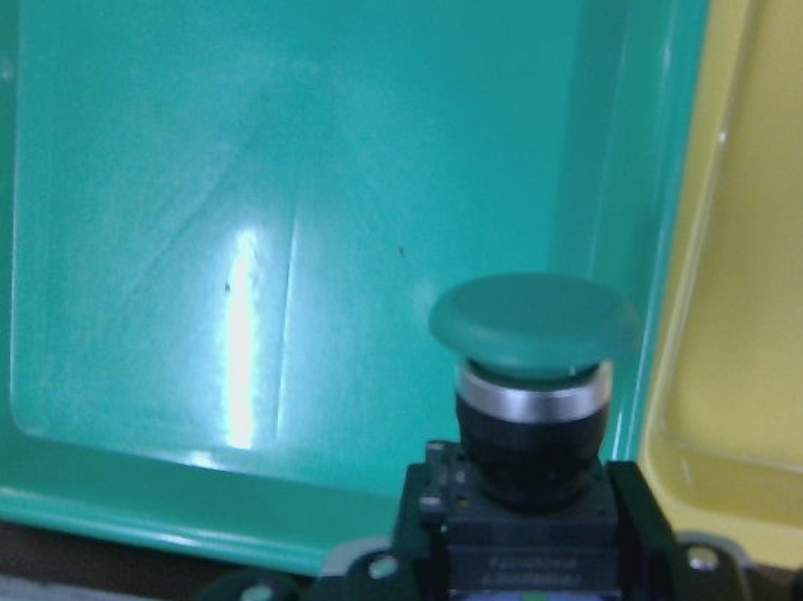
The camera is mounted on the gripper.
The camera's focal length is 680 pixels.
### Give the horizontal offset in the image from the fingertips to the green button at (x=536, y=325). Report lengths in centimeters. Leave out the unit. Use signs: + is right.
0.1

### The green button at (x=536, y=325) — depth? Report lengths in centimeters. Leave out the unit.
13.1

